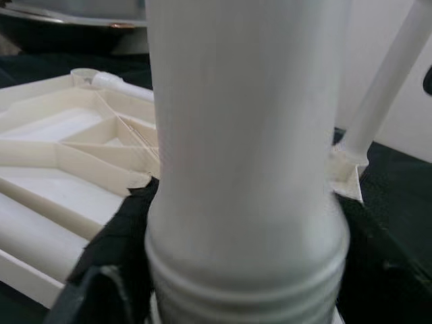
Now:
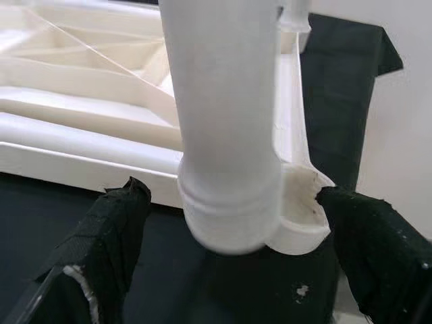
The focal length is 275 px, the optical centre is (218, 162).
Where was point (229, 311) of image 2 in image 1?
out of view
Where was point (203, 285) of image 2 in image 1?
out of view
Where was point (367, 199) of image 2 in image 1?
on the gripper
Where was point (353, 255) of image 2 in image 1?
on the gripper
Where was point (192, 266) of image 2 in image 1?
out of view
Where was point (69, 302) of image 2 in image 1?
on the gripper
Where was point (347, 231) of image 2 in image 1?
on the gripper
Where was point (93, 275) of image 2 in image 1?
on the gripper
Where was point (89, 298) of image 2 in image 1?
on the gripper
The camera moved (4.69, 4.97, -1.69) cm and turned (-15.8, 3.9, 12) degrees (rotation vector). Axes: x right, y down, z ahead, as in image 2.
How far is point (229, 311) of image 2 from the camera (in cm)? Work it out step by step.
Match in image 1: out of view, so can't triangulate
Estimated depth ≈ 15.1 cm
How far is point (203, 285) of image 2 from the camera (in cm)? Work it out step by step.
Match in image 1: out of view, so can't triangulate
Estimated depth ≈ 15.9 cm
